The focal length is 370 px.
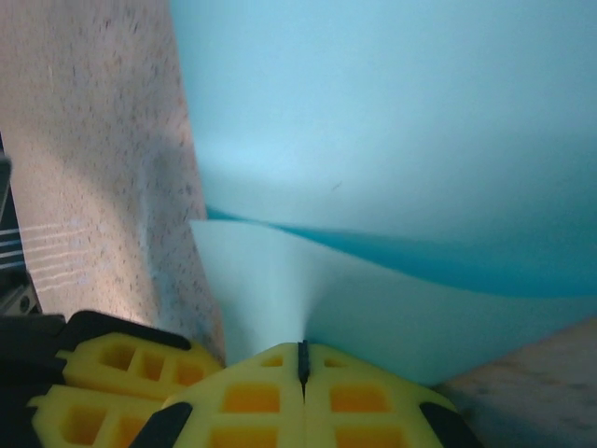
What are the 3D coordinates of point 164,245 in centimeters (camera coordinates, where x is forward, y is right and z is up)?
(15.3, -5.7, -0.8)

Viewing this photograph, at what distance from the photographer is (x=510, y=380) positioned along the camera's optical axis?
2.36 inches

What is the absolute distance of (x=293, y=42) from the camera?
8.1cm

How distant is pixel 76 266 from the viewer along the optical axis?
29.1cm

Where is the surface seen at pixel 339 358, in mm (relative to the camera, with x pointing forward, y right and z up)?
(80, 9, -29)

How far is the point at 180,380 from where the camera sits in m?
0.12

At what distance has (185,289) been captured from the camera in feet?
0.48

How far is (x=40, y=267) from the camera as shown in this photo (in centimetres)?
44.4

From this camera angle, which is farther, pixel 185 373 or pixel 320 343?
pixel 185 373

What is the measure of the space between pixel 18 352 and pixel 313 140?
0.10 m

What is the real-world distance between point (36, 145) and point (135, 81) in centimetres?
24.2

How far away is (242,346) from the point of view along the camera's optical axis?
12.0 centimetres

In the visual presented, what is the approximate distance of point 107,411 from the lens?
0.321 feet

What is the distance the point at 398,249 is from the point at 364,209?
0.01m

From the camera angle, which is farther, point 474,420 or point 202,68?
point 202,68

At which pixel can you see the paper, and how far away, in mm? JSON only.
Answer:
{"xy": [373, 113], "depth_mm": 69}

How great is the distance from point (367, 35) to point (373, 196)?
0.03 meters
